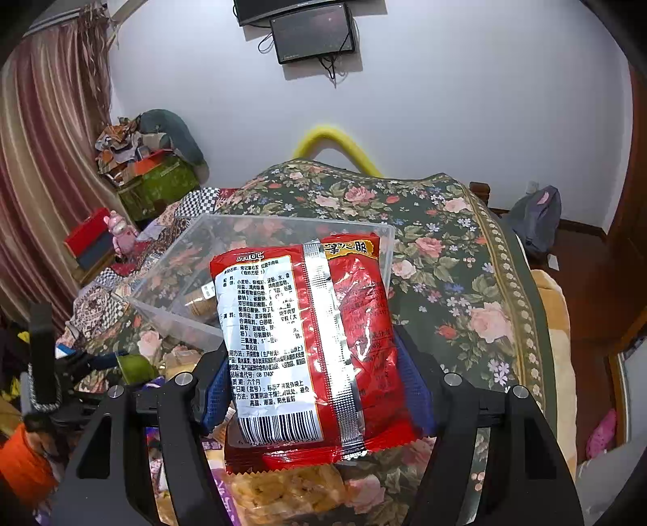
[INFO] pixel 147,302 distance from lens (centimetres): 23
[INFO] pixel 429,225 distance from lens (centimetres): 40
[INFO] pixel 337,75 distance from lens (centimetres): 98
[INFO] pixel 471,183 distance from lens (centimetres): 63
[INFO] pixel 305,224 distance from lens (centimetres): 27
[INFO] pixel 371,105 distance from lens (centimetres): 106
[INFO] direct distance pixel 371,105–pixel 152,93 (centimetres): 154
